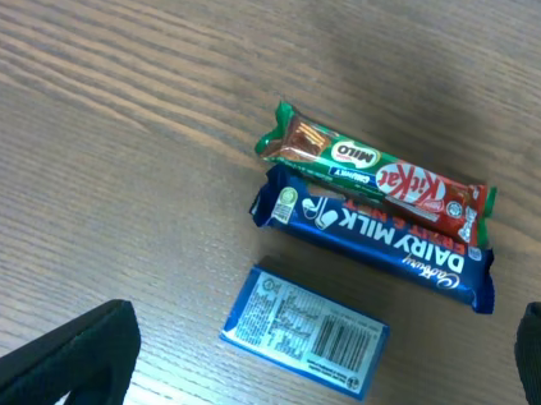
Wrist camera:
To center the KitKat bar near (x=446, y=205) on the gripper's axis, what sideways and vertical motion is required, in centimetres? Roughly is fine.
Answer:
7 centimetres right, 4 centimetres down
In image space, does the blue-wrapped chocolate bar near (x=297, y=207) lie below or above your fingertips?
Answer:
above
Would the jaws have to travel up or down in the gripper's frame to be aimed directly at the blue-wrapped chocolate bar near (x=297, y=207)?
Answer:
down
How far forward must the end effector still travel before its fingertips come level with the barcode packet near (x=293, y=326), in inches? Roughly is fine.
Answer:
3 inches
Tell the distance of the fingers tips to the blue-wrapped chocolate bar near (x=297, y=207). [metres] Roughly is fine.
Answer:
0.13 metres
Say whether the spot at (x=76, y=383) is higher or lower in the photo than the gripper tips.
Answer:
lower
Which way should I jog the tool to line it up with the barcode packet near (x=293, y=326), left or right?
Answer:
left
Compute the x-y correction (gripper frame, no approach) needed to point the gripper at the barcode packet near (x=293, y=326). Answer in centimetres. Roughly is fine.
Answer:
1 centimetre left and 8 centimetres down
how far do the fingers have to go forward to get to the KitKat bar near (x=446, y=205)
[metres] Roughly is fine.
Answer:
0.13 metres
